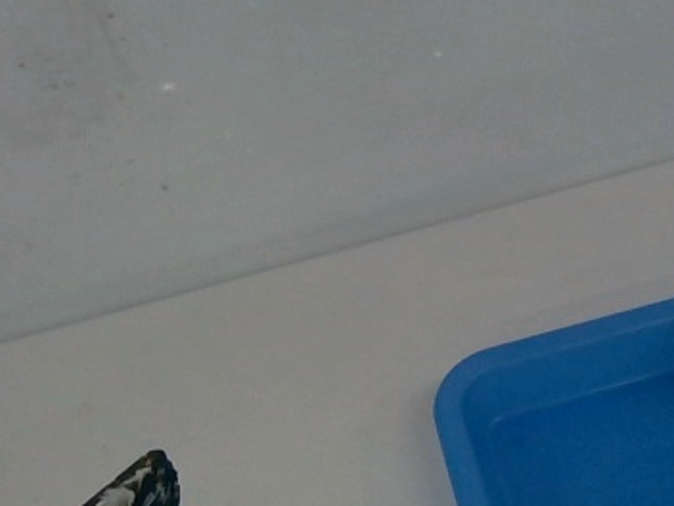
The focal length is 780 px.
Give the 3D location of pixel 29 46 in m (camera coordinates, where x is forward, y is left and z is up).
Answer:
(0.480, 0.174, 0.118)

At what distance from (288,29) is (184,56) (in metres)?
0.064

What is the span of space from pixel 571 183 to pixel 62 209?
341mm

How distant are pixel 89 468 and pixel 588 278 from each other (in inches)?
12.03

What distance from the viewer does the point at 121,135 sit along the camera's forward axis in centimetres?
50.6

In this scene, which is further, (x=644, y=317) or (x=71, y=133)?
(x=71, y=133)

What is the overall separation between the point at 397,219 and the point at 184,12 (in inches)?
7.35

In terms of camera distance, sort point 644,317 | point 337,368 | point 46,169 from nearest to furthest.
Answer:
point 644,317, point 337,368, point 46,169

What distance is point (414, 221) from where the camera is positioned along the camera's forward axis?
0.545m

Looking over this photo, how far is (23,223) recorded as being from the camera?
52.5 cm

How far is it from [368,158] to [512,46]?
0.117m

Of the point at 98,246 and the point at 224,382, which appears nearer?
the point at 224,382

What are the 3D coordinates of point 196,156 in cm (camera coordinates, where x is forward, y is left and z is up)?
(51.5, 8.8, 6.0)

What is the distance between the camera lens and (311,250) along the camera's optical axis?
0.548m

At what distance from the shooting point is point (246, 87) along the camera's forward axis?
1.635 ft

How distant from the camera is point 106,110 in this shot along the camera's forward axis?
1.636ft

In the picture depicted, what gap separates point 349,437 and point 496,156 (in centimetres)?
22.8

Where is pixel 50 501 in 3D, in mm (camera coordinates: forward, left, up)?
(432, 152, -135)

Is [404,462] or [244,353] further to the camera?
[244,353]

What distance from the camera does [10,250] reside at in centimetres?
53.3

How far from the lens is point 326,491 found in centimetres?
38.9

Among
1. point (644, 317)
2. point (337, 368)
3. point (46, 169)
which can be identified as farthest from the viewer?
point (46, 169)

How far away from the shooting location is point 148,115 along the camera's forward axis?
0.502 meters
